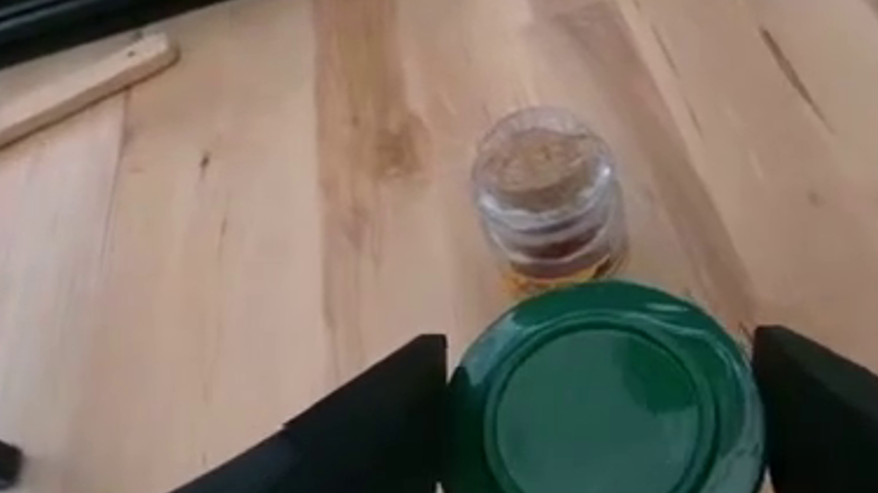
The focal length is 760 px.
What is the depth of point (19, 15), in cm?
37.3
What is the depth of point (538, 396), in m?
0.099
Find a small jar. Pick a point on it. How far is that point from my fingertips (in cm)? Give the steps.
Where the fingertips would meet: pixel (611, 367), depth ~ 11.0 cm
Small jar: pixel (547, 192), depth ~ 19.3 cm
Forward = object depth - fingertip depth = 19.3 - 11.0 = 8.3 cm
Right of the fingertips ~ -0.8 cm
Down from the fingertips ~ -3.0 cm
Straight-line distance = sqrt(forward**2 + right**2 + down**2) = sqrt(8.3**2 + (-0.8)**2 + (-3.0)**2) = 8.9 cm
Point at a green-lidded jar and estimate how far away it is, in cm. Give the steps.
Position in the image: (605, 447)
Edges: (449, 449), (762, 449)
Span in the image = 762 - 449 = 313 px
Physical span ~ 3.9 cm
Distance from the camera = focal length * physical span / span in the image = 760 * 3.9 / 313 = 9.5 cm
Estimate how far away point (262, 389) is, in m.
0.241
